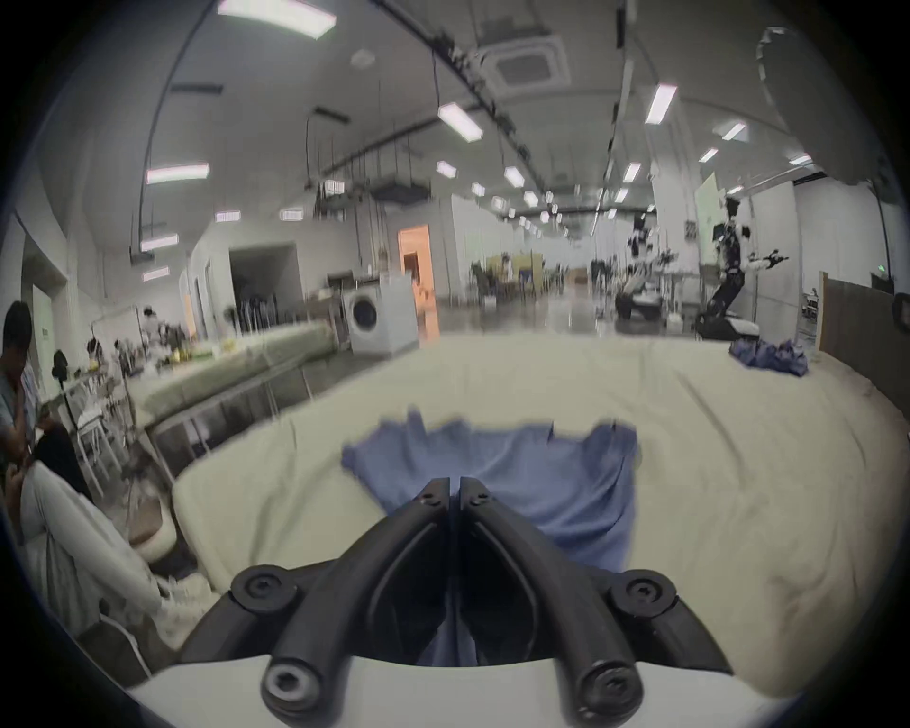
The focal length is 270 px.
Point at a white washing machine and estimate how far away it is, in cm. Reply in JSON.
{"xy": [380, 312], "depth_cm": 263.8}
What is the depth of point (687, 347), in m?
0.727
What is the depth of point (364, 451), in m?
0.388
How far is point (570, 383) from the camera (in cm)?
58.4
